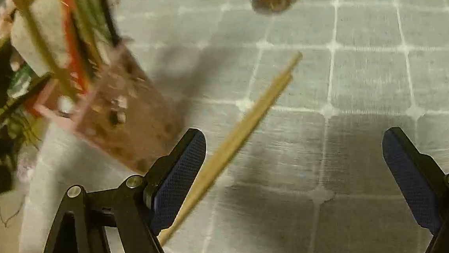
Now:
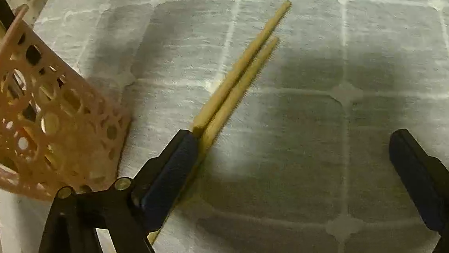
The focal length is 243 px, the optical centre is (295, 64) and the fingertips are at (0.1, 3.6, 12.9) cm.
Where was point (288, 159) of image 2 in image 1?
[287, 150]
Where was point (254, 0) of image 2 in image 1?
[272, 49]
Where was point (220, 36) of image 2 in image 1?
[248, 72]
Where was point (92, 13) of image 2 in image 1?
[148, 47]
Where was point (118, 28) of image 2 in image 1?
[171, 62]
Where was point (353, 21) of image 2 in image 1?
[338, 64]
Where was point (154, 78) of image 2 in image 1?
[201, 98]
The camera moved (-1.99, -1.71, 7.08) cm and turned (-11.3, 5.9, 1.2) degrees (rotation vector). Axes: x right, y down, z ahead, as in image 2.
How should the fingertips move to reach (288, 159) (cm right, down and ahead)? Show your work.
In image 1: (287, 150)
Lens distortion: small
With the camera's turn undone = (287, 150) rotated by (11.3, -5.9, -1.2) degrees = (264, 100)
Shift in y = 100 - 159 = -59 px
Pixels from centre = 100 - 64 = 36 px
Depth = (focal length * move down - pixels from centre * move ahead) / shift = (243 * (-1.71) - 36 * 7.08) / (-59) = (-415.53 - 254.88) / (-59) = -670.41 / (-59) = 11.4 cm
Right of the camera: about -0.3 cm
Down from the camera: about 4.7 cm
Offset = (right, down, depth) - fingertips = (-0.3, 4.7, 11.4) - (0.1, 3.6, 12.9) = (-0.4, 1.1, -1.5) cm
Between the fingers? yes
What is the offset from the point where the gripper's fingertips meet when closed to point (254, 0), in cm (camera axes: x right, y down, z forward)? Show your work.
In image 1: (272, 49)
Lens distortion: too large to triangulate
Depth: about 16.3 cm
Right of the camera: about -2.9 cm
Down from the camera: about -4.4 cm
Offset = (right, down, depth) - fingertips = (-2.9, -4.4, 16.3) - (0.1, 3.6, 12.9) = (-3.0, -8.0, 3.4) cm
Between the fingers? no
